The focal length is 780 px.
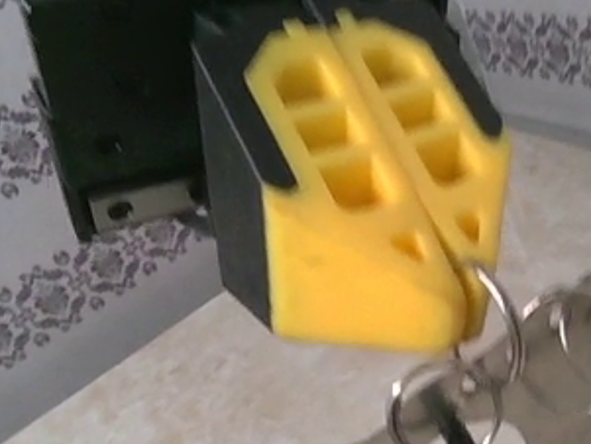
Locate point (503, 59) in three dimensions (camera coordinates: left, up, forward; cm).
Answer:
(-21.7, 16.9, 80.0)

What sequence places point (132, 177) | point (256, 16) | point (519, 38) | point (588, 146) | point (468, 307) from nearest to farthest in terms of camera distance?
point (468, 307) < point (256, 16) < point (132, 177) < point (588, 146) < point (519, 38)

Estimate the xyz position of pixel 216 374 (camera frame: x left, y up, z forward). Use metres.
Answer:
(0.065, -0.128, 0.657)

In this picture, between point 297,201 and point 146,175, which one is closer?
point 297,201

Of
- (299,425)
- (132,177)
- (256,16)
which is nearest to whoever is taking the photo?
(256,16)

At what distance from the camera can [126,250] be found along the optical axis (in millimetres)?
781

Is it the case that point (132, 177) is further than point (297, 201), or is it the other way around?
point (132, 177)

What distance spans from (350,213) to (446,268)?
1.9cm

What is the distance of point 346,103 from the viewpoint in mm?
146

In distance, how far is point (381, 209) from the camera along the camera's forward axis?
0.440 ft

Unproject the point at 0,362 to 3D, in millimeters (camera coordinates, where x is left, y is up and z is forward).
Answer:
(273, -133, 757)

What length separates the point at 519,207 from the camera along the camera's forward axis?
65.8cm

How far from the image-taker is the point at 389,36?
0.156 metres

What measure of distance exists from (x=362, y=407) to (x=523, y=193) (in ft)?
0.854

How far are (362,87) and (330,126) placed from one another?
0.011 meters

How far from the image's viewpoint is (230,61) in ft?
0.485

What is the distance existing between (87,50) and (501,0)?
662mm

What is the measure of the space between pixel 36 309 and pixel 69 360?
2.42 inches

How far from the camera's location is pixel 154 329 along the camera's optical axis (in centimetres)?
80.6

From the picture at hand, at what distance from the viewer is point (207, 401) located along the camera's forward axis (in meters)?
0.630

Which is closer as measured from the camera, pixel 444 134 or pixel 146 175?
pixel 444 134

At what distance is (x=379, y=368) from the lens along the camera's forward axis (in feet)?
1.848
